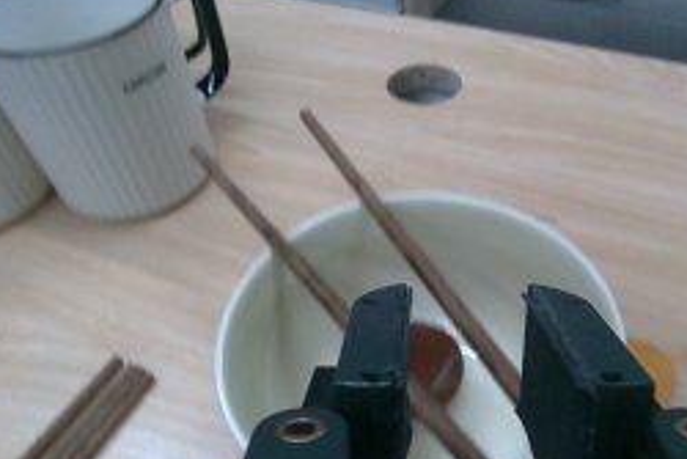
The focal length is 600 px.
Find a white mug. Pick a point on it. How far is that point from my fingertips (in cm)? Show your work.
Where the fingertips would meet: at (462, 331), depth ≈ 11.2 cm
White mug: at (111, 61), depth ≈ 25.1 cm
Forward = object depth - fingertip depth = 25.1 - 11.2 = 13.9 cm
Right of the fingertips ≈ -13.8 cm
Down from the fingertips ≈ -10.6 cm
Distance = √(forward² + right² + down²) = √(13.9² + (-13.8)² + (-10.6)²) = 22.3 cm
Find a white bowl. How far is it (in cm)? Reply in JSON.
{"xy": [496, 251], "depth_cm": 21.8}
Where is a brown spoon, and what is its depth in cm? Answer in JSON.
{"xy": [435, 353], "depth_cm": 22.6}
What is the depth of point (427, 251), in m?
0.227
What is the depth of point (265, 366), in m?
0.194
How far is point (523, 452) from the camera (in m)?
0.216
